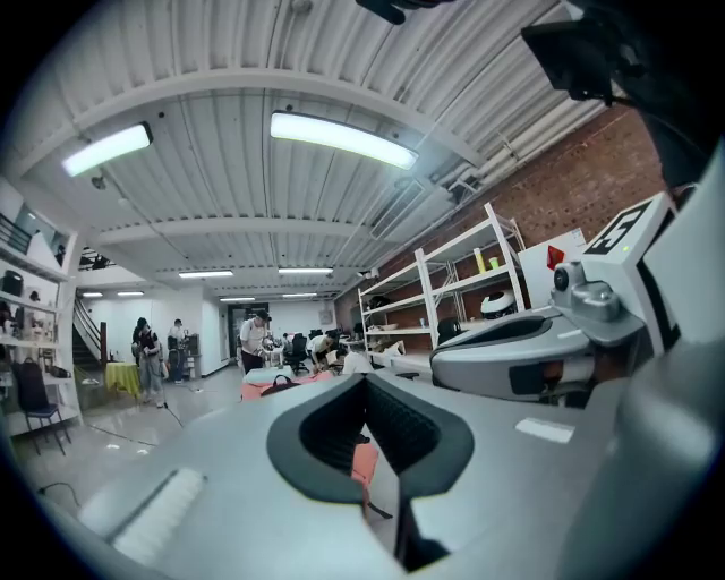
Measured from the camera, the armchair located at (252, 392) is 87.4 centimetres away.
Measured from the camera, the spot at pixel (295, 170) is 163.7 centimetres away.
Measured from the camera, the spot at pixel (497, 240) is 163.6 centimetres away.
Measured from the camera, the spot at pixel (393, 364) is 375.7 centimetres away.
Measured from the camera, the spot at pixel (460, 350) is 10.3 centimetres away.
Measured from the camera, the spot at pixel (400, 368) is 341.4 centimetres away.
